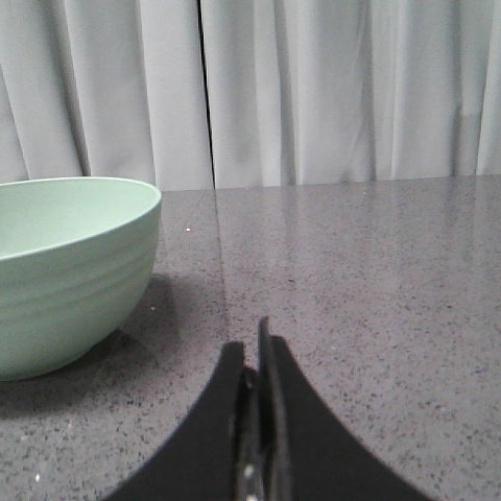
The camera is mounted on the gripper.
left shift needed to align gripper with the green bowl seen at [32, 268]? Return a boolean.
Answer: True
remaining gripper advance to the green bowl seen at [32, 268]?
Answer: 0.133 m
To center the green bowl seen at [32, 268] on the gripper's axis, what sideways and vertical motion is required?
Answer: Left by 0.109 m, down by 0.032 m
